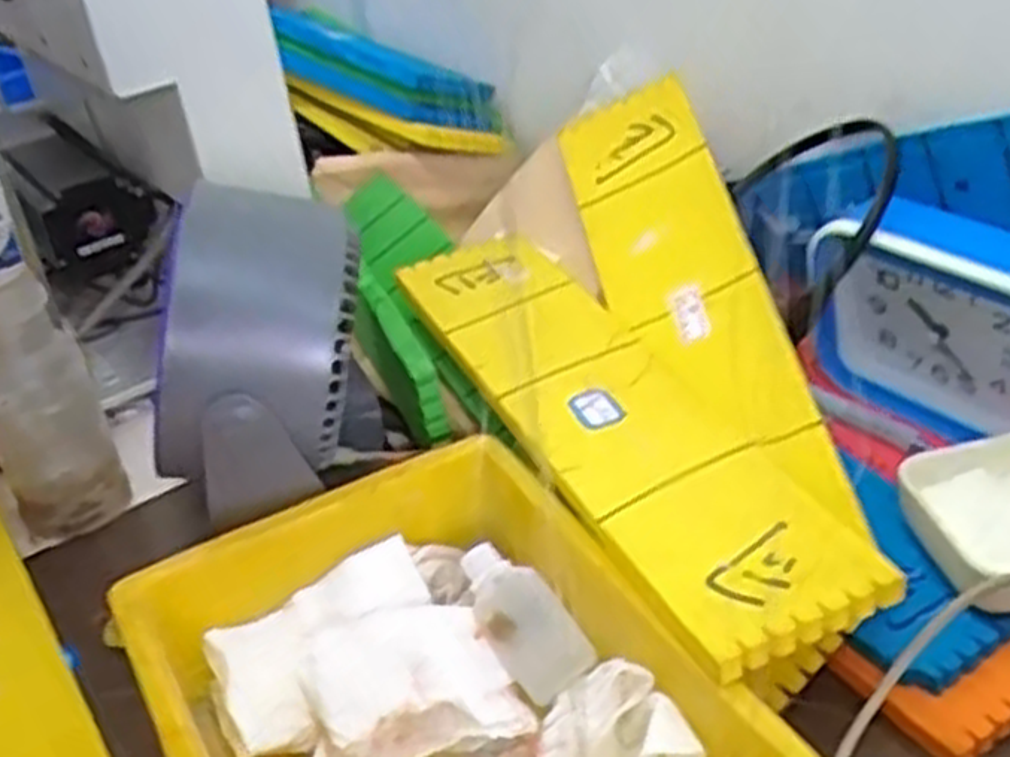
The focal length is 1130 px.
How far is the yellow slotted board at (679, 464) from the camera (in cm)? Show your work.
Opposite edges: (468, 247), (817, 667)
Actual size ≈ 25.9 cm
Size in pixels = √((817 − 468)² + (667 − 247)²) = 546 px
Distance = focal length × actual size ÷ size in pixels = 1130 × 25.9 ÷ 546 = 53.6 cm
